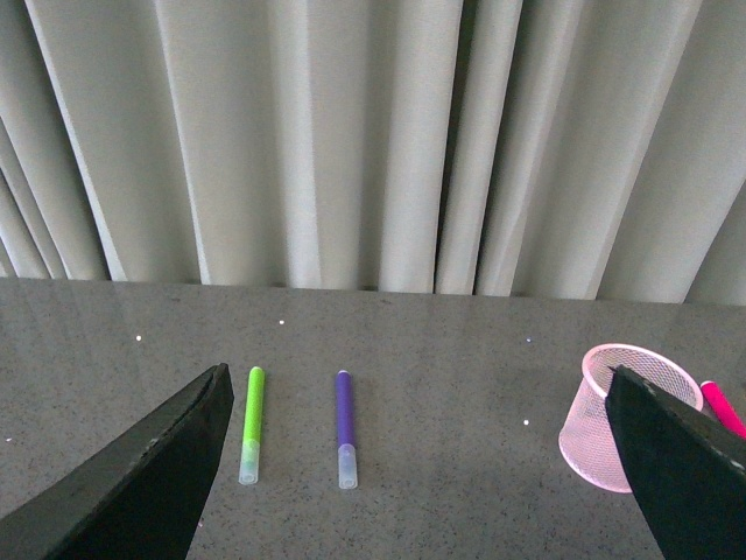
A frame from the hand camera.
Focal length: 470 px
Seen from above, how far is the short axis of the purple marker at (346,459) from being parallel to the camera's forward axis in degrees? 85
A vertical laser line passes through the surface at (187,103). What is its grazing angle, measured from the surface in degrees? 3
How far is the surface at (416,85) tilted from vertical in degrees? 4
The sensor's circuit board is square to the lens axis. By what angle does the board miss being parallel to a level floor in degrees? 60
